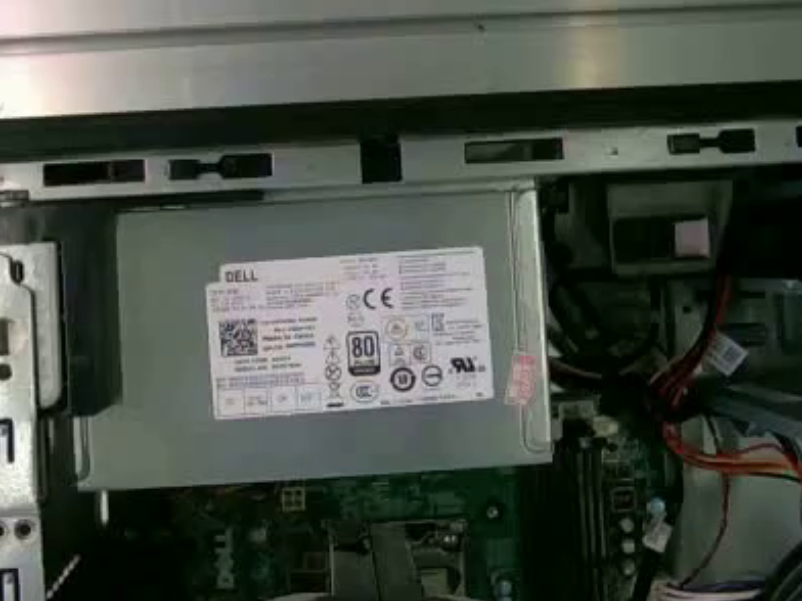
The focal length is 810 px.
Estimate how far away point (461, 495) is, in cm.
36.2
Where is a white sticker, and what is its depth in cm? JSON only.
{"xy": [385, 328], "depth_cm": 22.3}
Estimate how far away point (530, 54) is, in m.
0.39
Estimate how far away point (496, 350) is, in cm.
22.3
